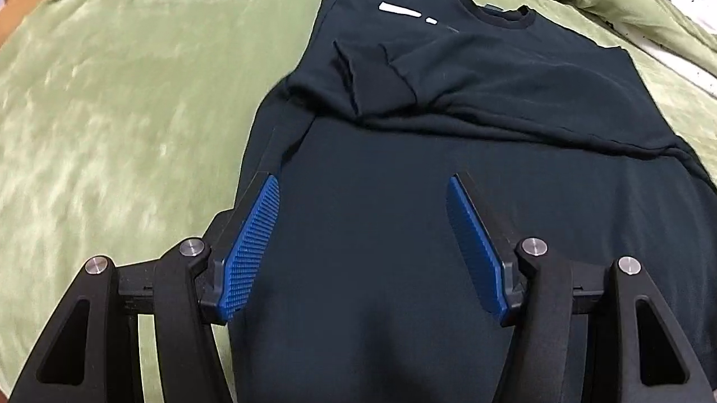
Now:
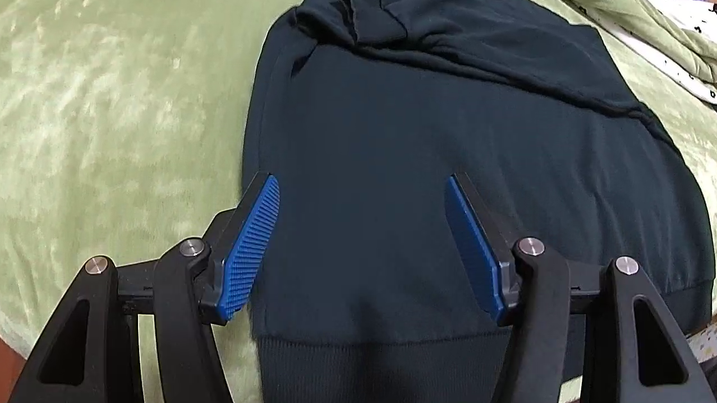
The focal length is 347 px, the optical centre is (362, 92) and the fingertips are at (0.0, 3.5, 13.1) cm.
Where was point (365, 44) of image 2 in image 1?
[368, 116]
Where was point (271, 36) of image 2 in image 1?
[261, 115]
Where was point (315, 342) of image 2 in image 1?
out of view
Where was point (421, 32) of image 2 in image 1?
[433, 94]
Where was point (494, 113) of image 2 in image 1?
[518, 184]
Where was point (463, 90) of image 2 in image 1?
[484, 157]
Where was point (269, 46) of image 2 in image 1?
[258, 128]
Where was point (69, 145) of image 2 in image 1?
[61, 247]
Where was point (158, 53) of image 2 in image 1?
[144, 139]
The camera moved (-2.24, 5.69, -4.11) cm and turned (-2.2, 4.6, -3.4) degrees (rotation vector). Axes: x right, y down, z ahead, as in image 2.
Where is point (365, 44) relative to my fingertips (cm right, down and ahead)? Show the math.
Same point in image 1: (368, 116)
Lens distortion: small
Without the rotation = (368, 116) rotated by (2.2, -4.6, 3.4) degrees = (339, 102)
Disparity in y = 102 - 44 = 58 px
Pixels from centre = 102 - 92 = 10 px
Depth = (focal length × move down - pixels from centre × move ahead) / disparity = (347 × 5.69 - 10 × (-4.11)) / 58 = (1974.43 - (-41.1)) / 58 = 2015.53 / 58 = 34.8 cm
Right of the camera = (x - centre x) × depth / focal length = (365 - 362) × 34.8 / 347 = 0.3 cm
Down from the camera = (y - centre y) × depth / focal length = (44 - 92) × 34.8 / 347 = -4.8 cm
Offset = (right, down, depth) - fingertips = (0.3, -4.8, 34.8) - (0.0, 3.5, 13.1) = (0.3, -8.3, 21.7) cm
Between the fingers? no
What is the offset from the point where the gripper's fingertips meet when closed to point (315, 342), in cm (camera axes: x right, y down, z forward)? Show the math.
Same point in image 1: out of view, so can't triangulate
Estimated depth ≈ 14.3 cm
Right of the camera ≈ -2.4 cm
Down from the camera ≈ 12.9 cm
Offset = (right, down, depth) - fingertips = (-2.4, 12.9, 14.3) - (0.0, 3.5, 13.1) = (-2.4, 9.4, 1.2) cm
Between the fingers? no
